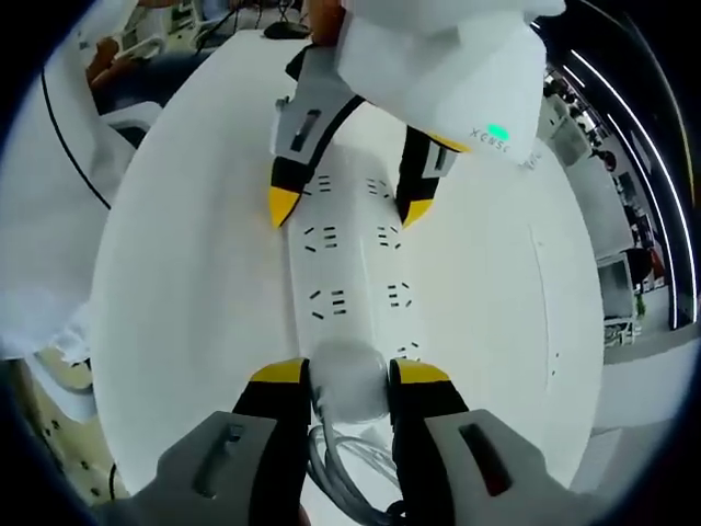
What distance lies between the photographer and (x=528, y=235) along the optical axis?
29.4 centimetres

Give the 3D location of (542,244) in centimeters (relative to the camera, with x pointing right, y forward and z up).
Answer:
(34.2, 30.6, 3.1)

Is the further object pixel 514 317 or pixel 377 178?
pixel 514 317

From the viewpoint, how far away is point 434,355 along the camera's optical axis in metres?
0.19

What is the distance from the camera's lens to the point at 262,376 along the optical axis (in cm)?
8.4

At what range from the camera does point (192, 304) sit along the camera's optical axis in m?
0.14

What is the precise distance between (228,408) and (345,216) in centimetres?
16.5

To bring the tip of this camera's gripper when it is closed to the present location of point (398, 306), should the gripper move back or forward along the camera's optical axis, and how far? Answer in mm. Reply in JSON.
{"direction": "forward", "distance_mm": 34}

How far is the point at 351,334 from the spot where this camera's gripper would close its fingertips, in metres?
0.02

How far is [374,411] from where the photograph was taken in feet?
0.29

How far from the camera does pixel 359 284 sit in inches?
6.01

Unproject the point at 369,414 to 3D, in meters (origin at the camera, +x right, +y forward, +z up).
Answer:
(0.009, 0.088, -0.068)

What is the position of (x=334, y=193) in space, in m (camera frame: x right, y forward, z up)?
(-0.011, 0.165, 0.050)

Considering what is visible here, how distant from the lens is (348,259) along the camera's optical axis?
154 millimetres

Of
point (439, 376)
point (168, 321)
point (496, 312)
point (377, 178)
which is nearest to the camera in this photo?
point (439, 376)

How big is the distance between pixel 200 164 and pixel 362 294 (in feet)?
0.61

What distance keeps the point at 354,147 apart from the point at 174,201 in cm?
16.7

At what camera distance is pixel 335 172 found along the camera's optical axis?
0.559 feet

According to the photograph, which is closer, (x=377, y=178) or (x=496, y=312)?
(x=377, y=178)

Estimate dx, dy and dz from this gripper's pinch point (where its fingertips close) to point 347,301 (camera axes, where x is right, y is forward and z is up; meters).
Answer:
(-0.013, 0.021, 0.030)

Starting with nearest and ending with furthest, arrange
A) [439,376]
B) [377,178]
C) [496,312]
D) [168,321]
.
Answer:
[439,376] < [168,321] < [377,178] < [496,312]

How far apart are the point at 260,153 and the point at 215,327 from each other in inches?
6.25

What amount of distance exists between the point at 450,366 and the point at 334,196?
18.2 centimetres

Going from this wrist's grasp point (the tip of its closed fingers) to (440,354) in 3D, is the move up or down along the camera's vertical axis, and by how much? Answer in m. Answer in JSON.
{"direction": "down", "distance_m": 0.029}

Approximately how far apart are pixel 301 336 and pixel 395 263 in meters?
0.08

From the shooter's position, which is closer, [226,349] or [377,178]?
[226,349]

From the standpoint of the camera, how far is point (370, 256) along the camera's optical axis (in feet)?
0.52
